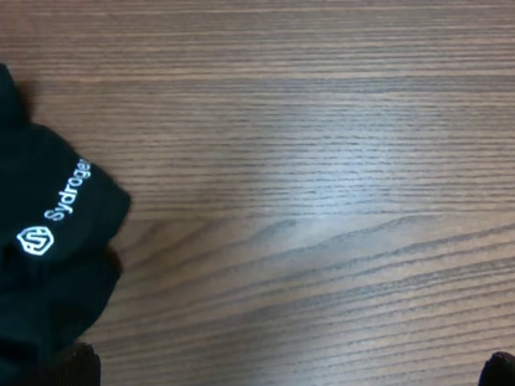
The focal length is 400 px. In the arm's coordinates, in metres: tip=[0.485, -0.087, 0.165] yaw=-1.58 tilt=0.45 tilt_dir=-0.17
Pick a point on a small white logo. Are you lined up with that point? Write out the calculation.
Small white logo: at (36, 237)
Spot straight below the gripper: (270, 273)
Gap right in the picture ≈ -0.127 m
Gap up in the picture ≈ 0.025 m
Picture right, in the arm's axes = (cos(yaw), sin(yaw)) = (cos(-1.58), sin(-1.58)) = (-0.009, -1.000)
Picture up, in the arm's axes = (-sin(yaw), cos(yaw)) = (1.000, -0.009)
Move = gap right × picture right + gap up × picture up = -0.127 × (-0.009, -1.000) + 0.025 × (1.000, -0.009) = (0.026, 0.127) m
Target = tip + move = (0.485, -0.087) + (0.026, 0.127) = (0.511, 0.040) m
Distance to move = √(0.026² + 0.127²) = 0.130 m
Lined up (within 0.02 m)? 0.130 ≥ 0.02, so no
